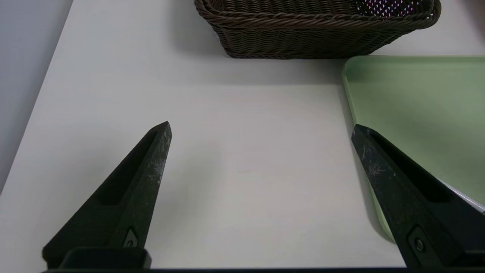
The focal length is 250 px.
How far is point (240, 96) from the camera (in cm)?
34.2
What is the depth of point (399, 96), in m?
0.35
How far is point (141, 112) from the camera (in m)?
0.32
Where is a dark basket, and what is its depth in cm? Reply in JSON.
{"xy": [302, 37], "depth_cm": 31.1}
